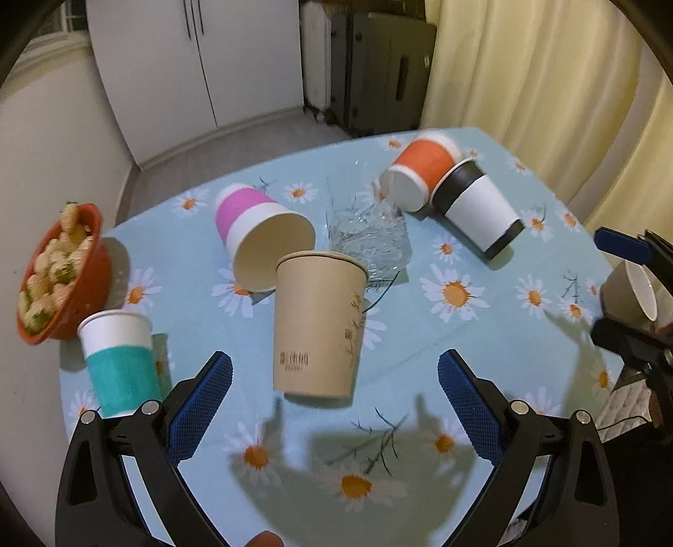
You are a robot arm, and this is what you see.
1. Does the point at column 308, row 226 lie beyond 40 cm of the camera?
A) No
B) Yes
A) No
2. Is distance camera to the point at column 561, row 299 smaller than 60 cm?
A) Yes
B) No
A) Yes
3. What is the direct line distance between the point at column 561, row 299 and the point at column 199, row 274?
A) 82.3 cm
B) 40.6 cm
B) 40.6 cm
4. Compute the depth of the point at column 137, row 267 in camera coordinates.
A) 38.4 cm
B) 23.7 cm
B) 23.7 cm
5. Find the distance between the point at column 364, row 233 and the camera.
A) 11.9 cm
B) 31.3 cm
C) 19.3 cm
C) 19.3 cm
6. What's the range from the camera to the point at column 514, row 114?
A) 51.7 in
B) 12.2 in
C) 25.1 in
C) 25.1 in
